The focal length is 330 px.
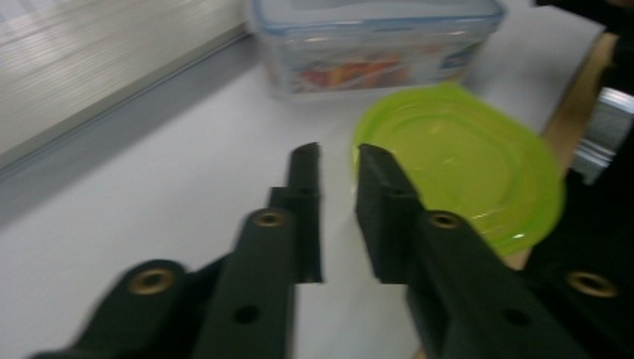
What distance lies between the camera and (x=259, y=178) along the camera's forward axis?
0.736 feet

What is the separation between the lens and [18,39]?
275mm

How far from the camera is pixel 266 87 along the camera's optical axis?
0.281 m

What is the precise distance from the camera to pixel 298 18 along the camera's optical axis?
22.1cm

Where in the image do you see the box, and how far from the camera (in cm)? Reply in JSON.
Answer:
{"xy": [374, 45], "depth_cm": 23.2}

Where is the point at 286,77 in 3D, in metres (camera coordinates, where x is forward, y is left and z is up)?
(0.250, 0.024, 0.079)

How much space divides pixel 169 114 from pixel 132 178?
0.209 feet

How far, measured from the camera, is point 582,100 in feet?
1.014

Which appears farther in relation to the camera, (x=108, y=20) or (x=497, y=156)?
(x=108, y=20)

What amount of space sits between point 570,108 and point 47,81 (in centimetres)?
44.7

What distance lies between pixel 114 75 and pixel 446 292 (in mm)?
288

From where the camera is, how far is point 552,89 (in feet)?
1.033

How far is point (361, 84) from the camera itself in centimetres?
26.6

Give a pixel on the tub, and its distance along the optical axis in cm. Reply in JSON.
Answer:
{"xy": [462, 160], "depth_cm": 17.4}

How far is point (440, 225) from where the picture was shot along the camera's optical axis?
0.076 meters

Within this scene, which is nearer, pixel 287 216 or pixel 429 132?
pixel 287 216

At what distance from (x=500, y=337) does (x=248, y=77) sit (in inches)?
11.03

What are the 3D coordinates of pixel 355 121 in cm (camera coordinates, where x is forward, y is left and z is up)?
(26.3, -3.1, 4.7)

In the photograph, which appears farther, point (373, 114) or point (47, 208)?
point (47, 208)
